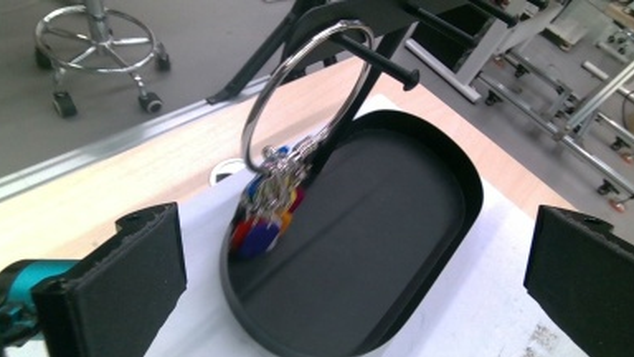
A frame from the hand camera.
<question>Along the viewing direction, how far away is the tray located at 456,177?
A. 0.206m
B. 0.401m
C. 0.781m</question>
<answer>B. 0.401m</answer>
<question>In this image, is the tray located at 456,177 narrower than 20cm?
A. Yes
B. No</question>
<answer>A. Yes</answer>
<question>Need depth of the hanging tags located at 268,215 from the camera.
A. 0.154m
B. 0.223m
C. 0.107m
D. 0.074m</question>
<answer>B. 0.223m</answer>
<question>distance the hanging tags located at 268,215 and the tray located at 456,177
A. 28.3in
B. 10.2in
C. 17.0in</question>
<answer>B. 10.2in</answer>
